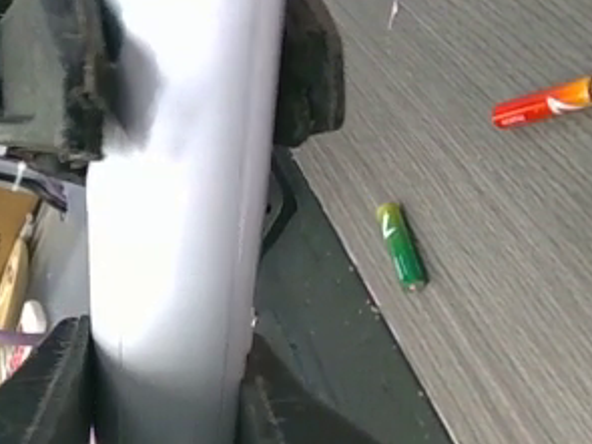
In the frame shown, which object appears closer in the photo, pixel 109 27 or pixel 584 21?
pixel 109 27

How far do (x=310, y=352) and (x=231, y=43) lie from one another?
1.070ft

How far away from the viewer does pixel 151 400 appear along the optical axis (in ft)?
0.371

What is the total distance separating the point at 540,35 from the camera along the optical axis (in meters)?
0.317

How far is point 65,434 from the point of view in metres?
0.093

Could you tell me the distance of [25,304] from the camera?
844mm

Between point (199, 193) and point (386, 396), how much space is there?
272 mm

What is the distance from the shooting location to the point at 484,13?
1.132 feet

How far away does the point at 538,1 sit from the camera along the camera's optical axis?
1.054 ft

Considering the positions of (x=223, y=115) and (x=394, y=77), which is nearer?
(x=223, y=115)

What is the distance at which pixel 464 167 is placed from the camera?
339 mm

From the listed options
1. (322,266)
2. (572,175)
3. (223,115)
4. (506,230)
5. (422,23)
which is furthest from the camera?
(322,266)

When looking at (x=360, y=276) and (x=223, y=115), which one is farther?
(x=360, y=276)

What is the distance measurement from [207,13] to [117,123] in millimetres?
20

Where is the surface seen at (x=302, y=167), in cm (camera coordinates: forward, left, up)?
(44.4, -0.2, 3.0)

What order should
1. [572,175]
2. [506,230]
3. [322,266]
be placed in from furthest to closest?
[322,266]
[506,230]
[572,175]

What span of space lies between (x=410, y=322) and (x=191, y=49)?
273 millimetres

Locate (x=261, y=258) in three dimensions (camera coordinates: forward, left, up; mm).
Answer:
(460, 21, -21)

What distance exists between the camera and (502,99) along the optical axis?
328 mm

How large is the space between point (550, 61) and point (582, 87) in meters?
0.030

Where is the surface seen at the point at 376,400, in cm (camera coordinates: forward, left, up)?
(35.7, -3.5, -8.0)

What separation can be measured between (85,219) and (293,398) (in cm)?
67.7

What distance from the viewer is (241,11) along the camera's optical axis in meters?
0.089
